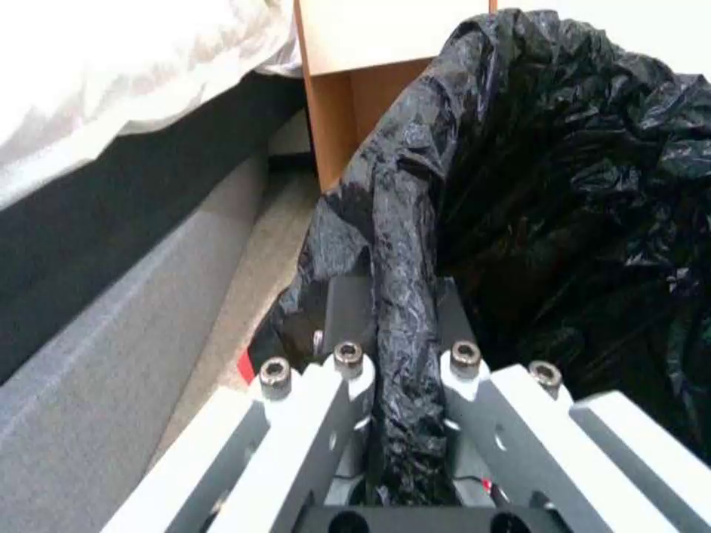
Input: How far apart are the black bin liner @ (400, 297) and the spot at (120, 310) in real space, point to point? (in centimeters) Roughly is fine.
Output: 44 centimeters
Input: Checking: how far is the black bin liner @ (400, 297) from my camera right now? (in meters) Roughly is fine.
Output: 0.11 meters
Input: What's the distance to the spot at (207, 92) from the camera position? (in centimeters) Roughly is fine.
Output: 52 centimeters
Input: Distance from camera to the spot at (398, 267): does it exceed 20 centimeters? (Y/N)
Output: N
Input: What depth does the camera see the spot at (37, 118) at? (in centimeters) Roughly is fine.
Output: 30 centimeters
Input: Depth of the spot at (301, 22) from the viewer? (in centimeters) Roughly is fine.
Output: 72 centimeters
